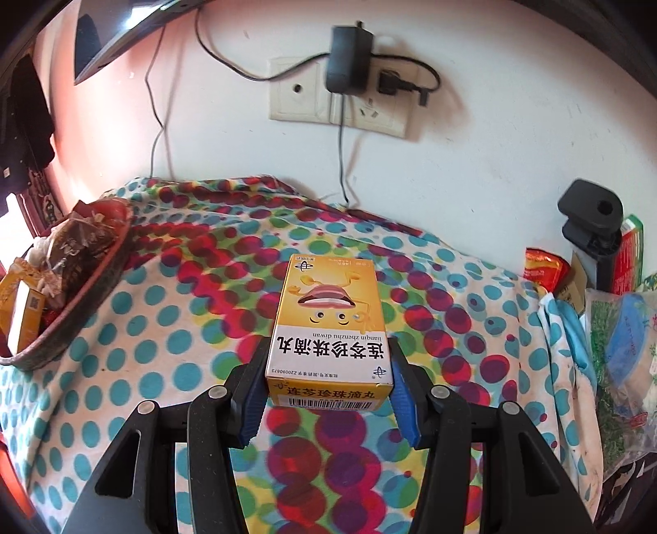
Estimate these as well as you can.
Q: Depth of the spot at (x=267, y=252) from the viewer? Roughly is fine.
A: Roughly 10 in
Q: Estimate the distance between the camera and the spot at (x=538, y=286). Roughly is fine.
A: Roughly 10 in
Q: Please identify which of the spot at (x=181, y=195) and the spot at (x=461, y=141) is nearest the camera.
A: The spot at (x=461, y=141)
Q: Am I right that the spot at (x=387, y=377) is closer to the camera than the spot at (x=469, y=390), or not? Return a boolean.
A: True
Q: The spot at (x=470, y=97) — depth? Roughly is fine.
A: Roughly 7 in
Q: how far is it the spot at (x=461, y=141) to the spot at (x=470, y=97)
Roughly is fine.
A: Roughly 2 in
